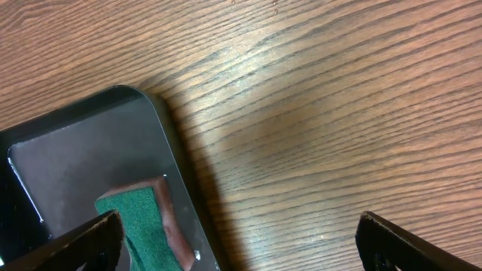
How far are the fingers' ends from the green sponge? Answer in cm.
Answer: 15.4
If the hand keeps moving straight where it points, how far until the fingertips are level with the black tray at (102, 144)? Answer in cm.
Answer: 12.7
How far apart sideways are the gripper tips and the black tray, and in what direction? Answer in cm. Count left as positive.
Answer: 12.6
